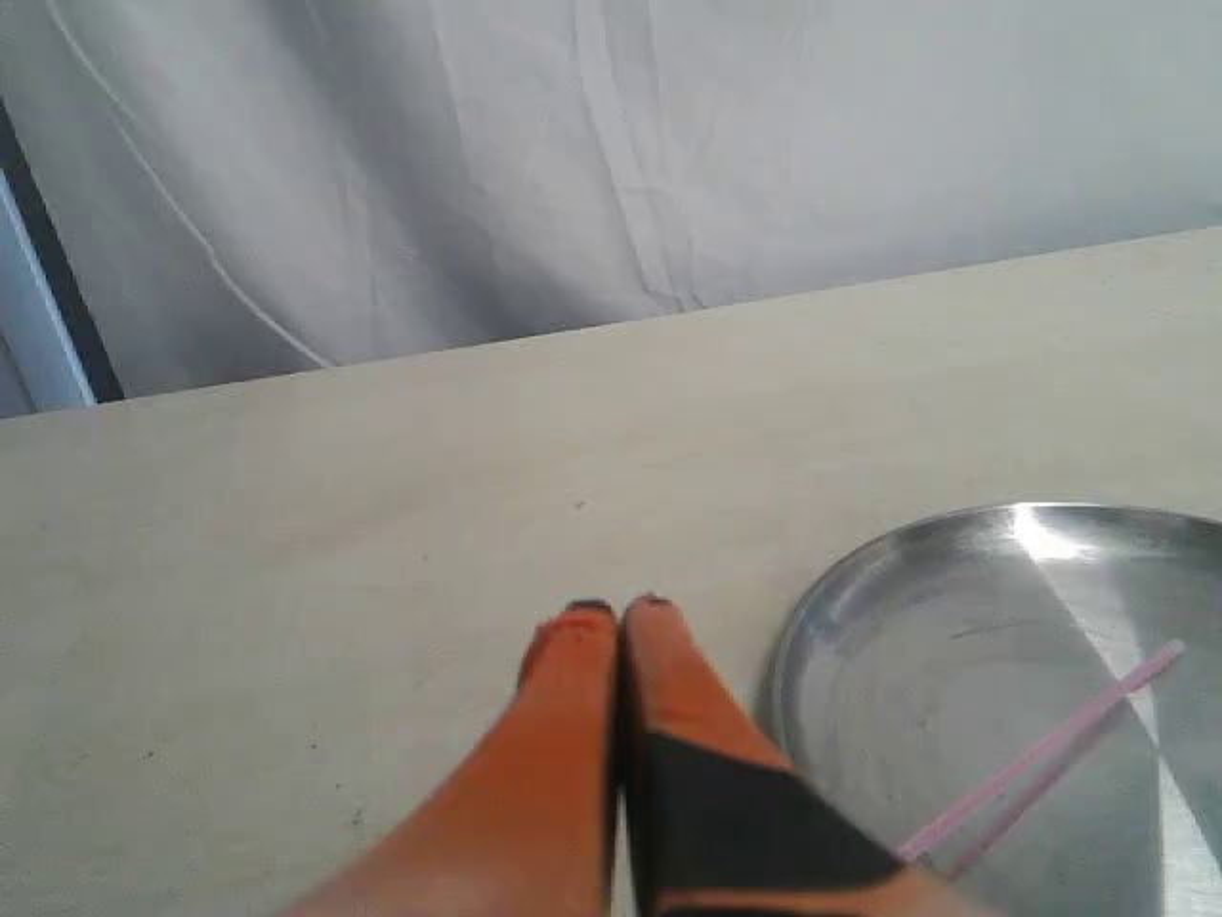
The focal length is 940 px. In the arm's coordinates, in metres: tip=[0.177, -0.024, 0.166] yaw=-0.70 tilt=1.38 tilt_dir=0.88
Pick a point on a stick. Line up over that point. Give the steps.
Stick: at (1041, 749)
Where the gripper would land: below the picture
Gap right in the picture ≈ 0.138 m
Gap up in the picture ≈ 0.132 m
Picture right, in the arm's axes = (cos(yaw), sin(yaw)) = (cos(-0.70), sin(-0.70)) = (0.765, -0.644)
Picture up, in the arm's axes = (-sin(yaw), cos(yaw)) = (0.644, 0.765)
Move = gap right × picture right + gap up × picture up = 0.138 × (0.765, -0.644) + 0.132 × (0.644, 0.765) = (0.191, 0.012) m
New position = tip + move = (0.177, -0.024) + (0.191, 0.012) = (0.368, -0.012) m
Distance to move = √(0.191² + 0.012²) = 0.191 m
Lined up to begin with (within 0.02 m)? 0.191 ≥ 0.02, so no
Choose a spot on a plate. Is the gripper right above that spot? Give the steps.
Plate: at (858, 652)
Where the gripper would land: below the picture
Gap right in the picture ≈ 0.087 m
Gap up in the picture ≈ 0.178 m
Picture right, in the arm's axes = (cos(yaw), sin(yaw)) = (cos(-0.70), sin(-0.70)) = (0.765, -0.644)
Picture up, in the arm's axes = (-sin(yaw), cos(yaw)) = (0.644, 0.765)
Move = gap right × picture right + gap up × picture up = 0.087 × (0.765, -0.644) + 0.178 × (0.644, 0.765) = (0.181, 0.080) m
New position = tip + move = (0.177, -0.024) + (0.181, 0.080) = (0.358, 0.056) m
Distance to move = √(0.181² + 0.080²) = 0.198 m
Lined up (within 0.02 m)? 0.198 ≥ 0.02, so no
